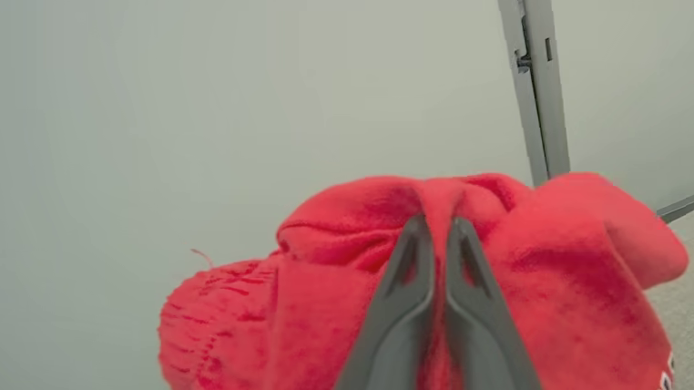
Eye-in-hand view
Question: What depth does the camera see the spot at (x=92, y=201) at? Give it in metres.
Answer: around 0.613 m

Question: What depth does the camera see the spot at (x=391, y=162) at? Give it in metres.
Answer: around 0.654 m

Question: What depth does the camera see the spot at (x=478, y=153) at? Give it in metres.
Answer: around 0.670 m

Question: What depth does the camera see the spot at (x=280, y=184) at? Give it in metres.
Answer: around 0.643 m

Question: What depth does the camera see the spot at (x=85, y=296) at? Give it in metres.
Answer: around 0.673 m

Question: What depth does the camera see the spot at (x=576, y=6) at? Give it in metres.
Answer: around 0.588 m

